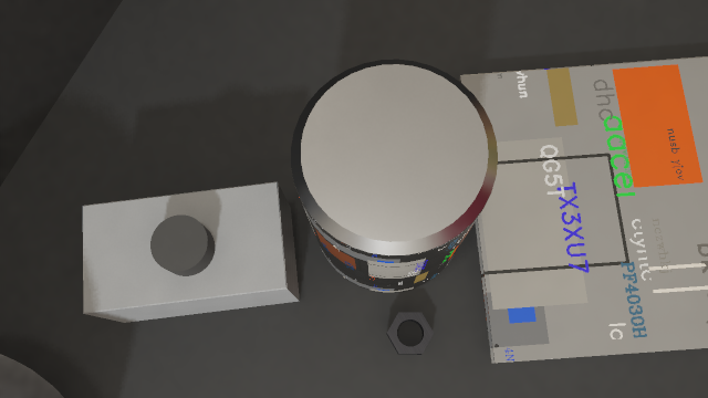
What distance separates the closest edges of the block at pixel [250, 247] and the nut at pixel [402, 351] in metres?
0.05 metres
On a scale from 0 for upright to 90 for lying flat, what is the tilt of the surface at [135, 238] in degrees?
90°
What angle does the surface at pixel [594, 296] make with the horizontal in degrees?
0°
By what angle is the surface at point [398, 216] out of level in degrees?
0°
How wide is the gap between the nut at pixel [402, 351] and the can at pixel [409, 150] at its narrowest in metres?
0.01 metres
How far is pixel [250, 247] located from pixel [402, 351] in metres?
0.09 metres
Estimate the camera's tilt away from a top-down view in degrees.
15°
